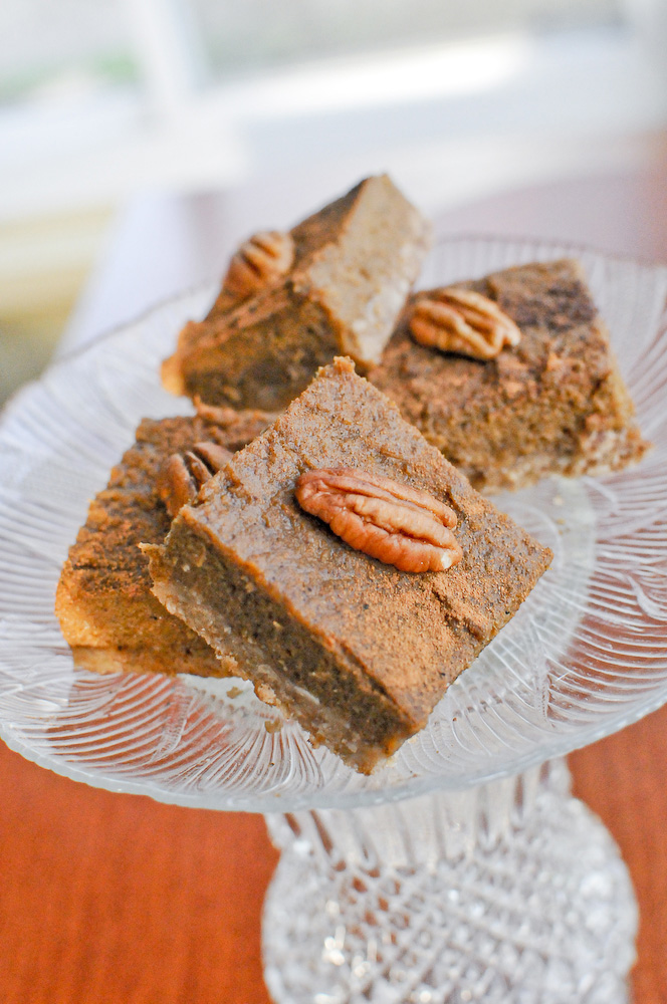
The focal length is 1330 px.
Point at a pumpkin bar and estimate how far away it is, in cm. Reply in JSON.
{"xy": [334, 587], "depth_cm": 21.8}
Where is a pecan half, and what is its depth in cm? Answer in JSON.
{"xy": [382, 518], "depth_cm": 22.1}
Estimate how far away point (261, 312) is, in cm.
27.8
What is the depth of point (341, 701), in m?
0.216
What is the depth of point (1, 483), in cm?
28.4
